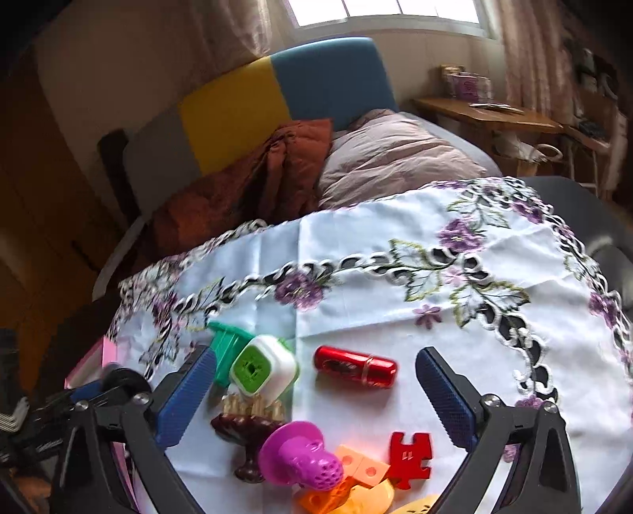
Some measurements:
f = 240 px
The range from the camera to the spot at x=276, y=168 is 52.4 cm.
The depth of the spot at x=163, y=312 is 32.9 cm.
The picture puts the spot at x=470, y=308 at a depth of 20.3 cm.
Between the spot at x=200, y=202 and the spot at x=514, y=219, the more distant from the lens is the spot at x=200, y=202.
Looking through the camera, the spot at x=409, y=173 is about 41.3 cm away.
